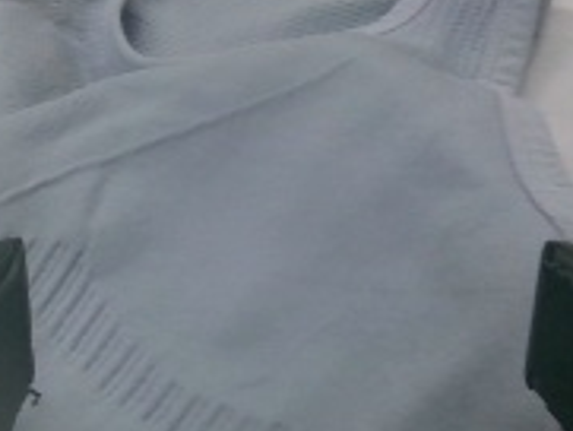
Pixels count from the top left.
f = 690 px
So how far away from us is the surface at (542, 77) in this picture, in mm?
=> It's about 251 mm away.
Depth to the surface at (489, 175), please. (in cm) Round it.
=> Close to 16 cm.
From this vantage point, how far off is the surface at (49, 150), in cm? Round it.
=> I'd estimate 18 cm.
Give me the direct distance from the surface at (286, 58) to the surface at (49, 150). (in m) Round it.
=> They're about 0.07 m apart.
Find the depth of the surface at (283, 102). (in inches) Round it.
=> Somewhere near 7 in.
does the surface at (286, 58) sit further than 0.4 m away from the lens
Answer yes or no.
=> no
